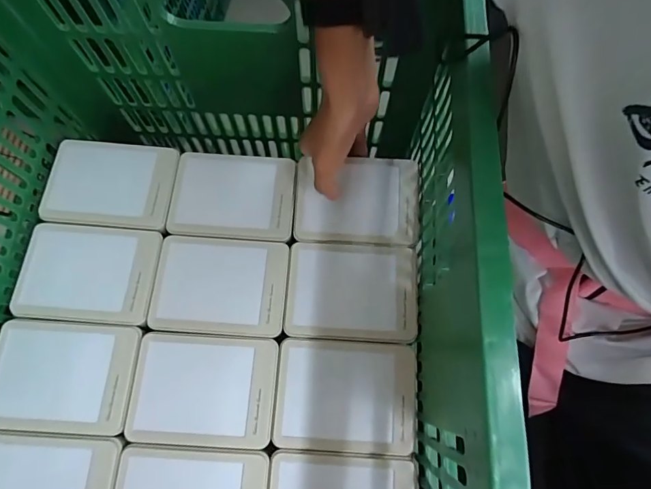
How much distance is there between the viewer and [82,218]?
0.463 m

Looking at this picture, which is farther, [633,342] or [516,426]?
[633,342]

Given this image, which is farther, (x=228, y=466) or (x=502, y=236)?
(x=228, y=466)

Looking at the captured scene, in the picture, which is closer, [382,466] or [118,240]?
[382,466]

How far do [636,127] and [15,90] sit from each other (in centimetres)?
54.1

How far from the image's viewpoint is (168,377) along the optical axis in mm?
414

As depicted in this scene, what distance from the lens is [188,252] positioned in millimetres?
454

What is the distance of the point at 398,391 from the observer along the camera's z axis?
0.409 metres

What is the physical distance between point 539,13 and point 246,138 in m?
0.438

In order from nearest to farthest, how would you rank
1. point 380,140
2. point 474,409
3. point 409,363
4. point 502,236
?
point 502,236, point 474,409, point 409,363, point 380,140

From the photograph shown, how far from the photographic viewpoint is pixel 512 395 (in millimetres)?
249

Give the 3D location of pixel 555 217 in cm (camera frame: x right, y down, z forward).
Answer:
(20.7, -2.4, 36.9)

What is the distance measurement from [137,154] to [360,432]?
394mm

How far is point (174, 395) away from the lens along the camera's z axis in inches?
16.11

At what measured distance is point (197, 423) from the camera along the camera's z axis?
1.314ft

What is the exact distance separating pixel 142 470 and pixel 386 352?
0.254 m

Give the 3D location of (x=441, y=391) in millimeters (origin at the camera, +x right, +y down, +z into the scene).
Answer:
(112, 142, 396)

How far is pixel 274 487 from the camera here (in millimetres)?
381

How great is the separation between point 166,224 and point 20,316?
6.64 inches

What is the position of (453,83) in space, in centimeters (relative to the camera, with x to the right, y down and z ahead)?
(11.6, -14.5, 37.3)

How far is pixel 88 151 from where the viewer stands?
1.607ft

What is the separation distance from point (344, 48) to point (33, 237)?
0.382 metres

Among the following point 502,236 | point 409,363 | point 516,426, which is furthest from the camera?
point 409,363
